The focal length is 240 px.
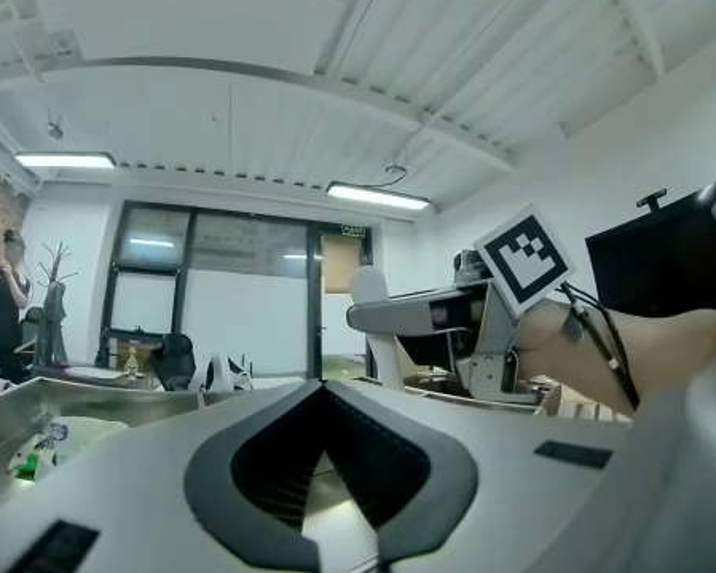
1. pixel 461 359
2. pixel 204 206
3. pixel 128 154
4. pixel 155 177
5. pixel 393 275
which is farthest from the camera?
pixel 393 275

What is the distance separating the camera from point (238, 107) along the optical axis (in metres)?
1.582

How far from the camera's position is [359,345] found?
11.456ft

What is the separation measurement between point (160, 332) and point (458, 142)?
12.979ft

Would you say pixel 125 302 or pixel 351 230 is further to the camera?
pixel 351 230

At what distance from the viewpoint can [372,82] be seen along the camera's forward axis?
1577mm

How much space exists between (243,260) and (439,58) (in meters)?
3.029

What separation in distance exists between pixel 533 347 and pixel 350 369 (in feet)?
11.108

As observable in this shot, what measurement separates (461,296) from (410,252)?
3.873 metres

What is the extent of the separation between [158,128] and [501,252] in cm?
286.4

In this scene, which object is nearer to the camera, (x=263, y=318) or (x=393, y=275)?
(x=263, y=318)

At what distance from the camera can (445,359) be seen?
22.5 centimetres

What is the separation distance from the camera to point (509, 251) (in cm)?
17.2

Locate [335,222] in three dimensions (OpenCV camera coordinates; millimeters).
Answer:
(-337, -988, 3619)

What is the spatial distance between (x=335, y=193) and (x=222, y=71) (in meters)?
1.519

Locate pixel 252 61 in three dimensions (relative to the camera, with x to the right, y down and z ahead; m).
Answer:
(-0.560, -1.260, 0.929)

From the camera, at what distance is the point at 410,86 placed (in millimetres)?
1644

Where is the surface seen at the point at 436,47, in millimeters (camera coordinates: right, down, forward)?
(635, -1708, 1246)

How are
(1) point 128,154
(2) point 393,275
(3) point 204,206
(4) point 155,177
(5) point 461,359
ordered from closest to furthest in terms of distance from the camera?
(5) point 461,359 < (1) point 128,154 < (4) point 155,177 < (3) point 204,206 < (2) point 393,275

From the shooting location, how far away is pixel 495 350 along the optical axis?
0.186 m

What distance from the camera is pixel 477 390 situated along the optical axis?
0.192 meters

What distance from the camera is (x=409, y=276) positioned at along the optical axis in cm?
383.8
